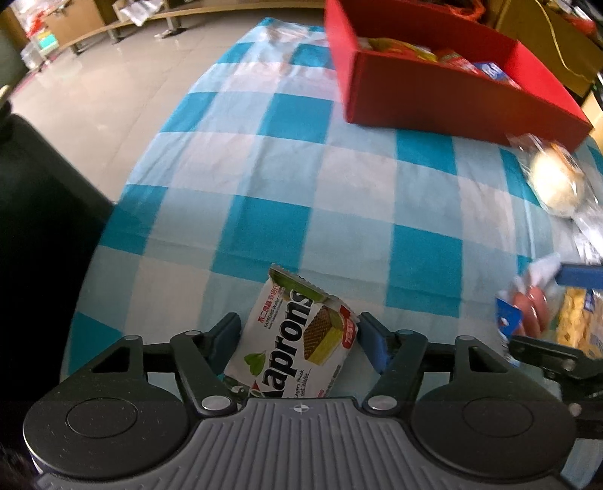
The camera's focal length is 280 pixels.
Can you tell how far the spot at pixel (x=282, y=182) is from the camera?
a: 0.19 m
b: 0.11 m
a
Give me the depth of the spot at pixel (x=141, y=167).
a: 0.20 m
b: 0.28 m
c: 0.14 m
a
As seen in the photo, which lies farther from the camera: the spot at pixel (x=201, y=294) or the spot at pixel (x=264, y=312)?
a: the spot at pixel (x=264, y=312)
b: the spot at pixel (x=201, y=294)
b
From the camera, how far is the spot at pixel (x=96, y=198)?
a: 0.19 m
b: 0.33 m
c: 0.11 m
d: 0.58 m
a
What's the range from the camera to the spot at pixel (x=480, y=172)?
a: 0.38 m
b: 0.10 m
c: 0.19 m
c
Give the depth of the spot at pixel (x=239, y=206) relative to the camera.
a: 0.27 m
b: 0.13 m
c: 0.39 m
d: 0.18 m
d
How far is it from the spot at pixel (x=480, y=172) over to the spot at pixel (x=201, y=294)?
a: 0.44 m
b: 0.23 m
b
